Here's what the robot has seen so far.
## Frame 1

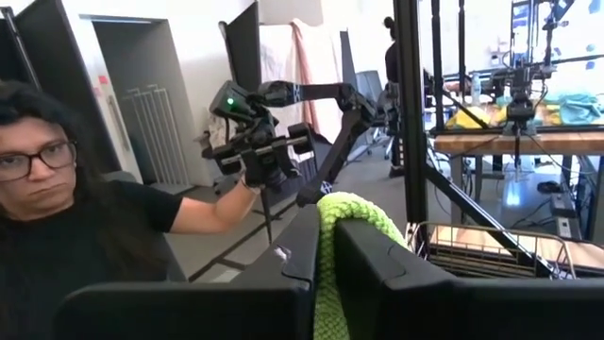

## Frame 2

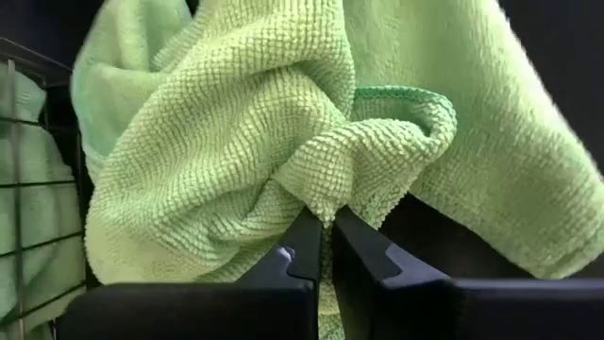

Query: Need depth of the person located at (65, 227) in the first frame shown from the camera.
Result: Approximately 0.56 m.
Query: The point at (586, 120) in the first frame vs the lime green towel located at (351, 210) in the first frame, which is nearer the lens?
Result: The lime green towel located at (351, 210) in the first frame is nearer.
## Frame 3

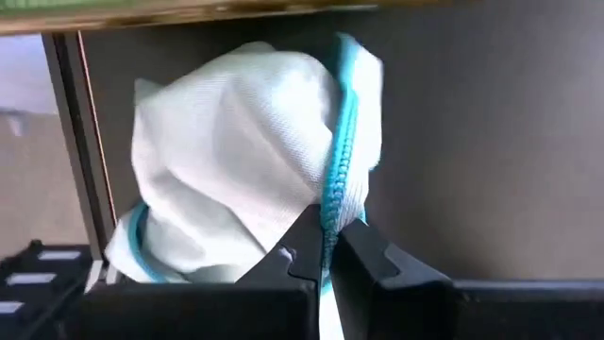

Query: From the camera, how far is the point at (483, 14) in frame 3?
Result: Depth: 0.17 m.
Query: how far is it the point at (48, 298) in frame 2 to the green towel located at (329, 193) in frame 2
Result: They're about 0.15 m apart.
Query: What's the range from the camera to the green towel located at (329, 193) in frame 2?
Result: Depth: 0.09 m.
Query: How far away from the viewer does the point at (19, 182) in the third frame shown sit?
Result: That's 1.06 m.
